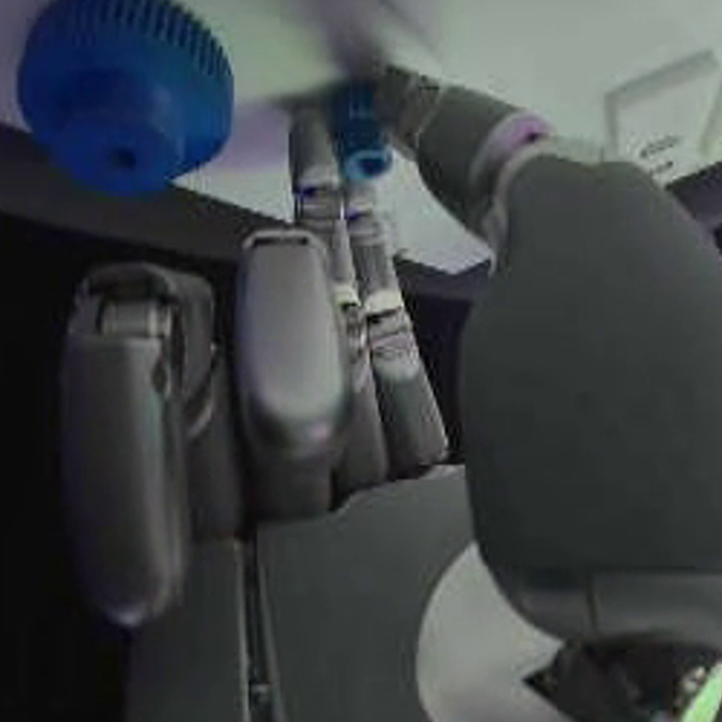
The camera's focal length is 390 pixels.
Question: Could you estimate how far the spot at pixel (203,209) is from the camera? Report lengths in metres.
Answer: ~0.183 m

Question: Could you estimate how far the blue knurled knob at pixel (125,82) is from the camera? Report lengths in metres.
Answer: ~0.075 m

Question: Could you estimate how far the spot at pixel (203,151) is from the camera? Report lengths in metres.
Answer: ~0.108 m

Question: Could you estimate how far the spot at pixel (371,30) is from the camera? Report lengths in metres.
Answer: ~0.088 m

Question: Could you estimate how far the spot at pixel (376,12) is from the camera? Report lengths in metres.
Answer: ~0.082 m

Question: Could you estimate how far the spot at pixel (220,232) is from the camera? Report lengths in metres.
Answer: ~0.208 m

